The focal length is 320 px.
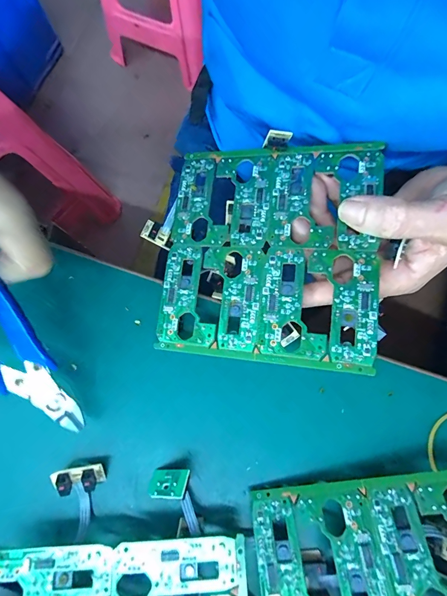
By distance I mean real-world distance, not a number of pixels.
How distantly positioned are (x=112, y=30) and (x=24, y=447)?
1.28m

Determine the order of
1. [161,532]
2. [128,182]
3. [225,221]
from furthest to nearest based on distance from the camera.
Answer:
1. [128,182]
2. [225,221]
3. [161,532]

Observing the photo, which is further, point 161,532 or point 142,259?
point 142,259

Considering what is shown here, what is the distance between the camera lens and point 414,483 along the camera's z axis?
0.614ft

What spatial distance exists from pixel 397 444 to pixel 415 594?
0.07 metres

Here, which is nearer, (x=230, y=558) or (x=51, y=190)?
(x=230, y=558)

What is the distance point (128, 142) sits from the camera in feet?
3.43

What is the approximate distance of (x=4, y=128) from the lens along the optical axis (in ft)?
2.08

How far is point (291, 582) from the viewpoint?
175 mm

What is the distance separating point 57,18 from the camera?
107.8 cm

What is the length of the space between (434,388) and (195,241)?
0.19 meters

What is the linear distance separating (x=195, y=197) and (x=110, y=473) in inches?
7.60

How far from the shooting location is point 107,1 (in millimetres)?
946

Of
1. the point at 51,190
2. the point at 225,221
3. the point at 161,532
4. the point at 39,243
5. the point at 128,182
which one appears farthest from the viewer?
the point at 128,182

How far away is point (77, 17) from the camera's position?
113.1 centimetres

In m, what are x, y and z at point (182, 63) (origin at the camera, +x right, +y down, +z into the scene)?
(-0.131, -0.754, 1.043)

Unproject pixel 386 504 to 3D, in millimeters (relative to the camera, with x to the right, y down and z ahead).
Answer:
(93, 118, 185)

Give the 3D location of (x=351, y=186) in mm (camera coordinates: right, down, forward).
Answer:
(80, -70, 203)

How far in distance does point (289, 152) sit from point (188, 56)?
1.05 meters

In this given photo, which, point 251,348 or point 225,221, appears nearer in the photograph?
point 251,348

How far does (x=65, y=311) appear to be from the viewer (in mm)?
233

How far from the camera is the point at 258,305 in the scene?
0.664 feet

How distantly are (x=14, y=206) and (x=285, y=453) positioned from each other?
0.694ft
